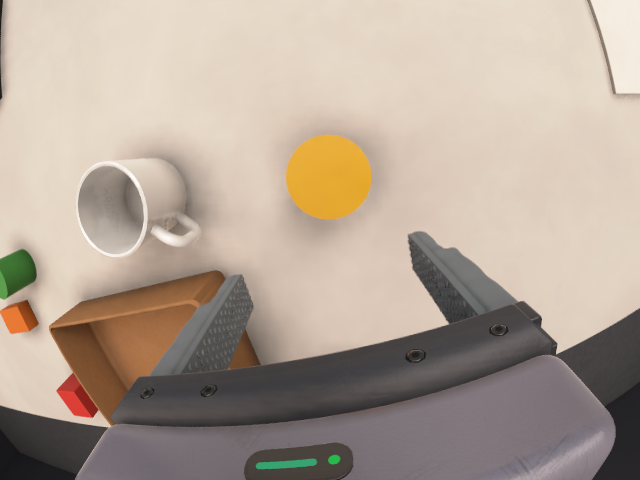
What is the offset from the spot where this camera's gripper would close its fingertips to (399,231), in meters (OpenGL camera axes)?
(0.081, 0.029, -0.144)

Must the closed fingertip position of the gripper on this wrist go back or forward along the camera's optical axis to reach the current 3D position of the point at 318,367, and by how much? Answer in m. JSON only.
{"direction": "back", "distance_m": 0.116}

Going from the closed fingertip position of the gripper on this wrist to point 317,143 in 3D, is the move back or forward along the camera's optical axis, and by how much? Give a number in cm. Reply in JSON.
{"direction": "forward", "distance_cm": 4.4}

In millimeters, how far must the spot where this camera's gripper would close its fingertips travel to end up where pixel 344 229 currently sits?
150

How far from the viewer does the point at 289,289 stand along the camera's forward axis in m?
0.35

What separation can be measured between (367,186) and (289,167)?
0.203 ft

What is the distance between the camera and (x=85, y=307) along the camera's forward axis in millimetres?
327

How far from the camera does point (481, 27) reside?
0.852 feet

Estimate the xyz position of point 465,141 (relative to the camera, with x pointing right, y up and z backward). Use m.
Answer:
(0.157, 0.106, -0.299)

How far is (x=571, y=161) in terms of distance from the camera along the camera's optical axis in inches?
11.73

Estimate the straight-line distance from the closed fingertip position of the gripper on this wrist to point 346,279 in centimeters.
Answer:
16.5

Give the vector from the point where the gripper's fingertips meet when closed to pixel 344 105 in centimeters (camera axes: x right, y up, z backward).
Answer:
(2.0, 15.5, -10.8)

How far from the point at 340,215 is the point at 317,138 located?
62 mm

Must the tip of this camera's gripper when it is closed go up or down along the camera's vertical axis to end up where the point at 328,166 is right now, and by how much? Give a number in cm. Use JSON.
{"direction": "up", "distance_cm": 7.6}

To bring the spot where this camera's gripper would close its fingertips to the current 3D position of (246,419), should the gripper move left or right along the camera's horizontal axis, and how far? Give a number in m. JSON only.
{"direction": "left", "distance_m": 0.020}

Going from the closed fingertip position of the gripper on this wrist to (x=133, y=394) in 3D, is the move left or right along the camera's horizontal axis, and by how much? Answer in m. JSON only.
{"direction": "left", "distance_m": 0.057}

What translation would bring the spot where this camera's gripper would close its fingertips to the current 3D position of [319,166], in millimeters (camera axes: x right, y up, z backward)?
(-5, 76, -49)

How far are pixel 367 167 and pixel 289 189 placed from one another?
2.46 inches

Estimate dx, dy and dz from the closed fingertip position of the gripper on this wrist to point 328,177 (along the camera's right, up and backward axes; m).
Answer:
(0.002, 0.067, -0.051)

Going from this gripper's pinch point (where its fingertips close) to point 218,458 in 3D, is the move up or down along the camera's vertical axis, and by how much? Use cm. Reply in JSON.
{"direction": "down", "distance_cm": 2.1}
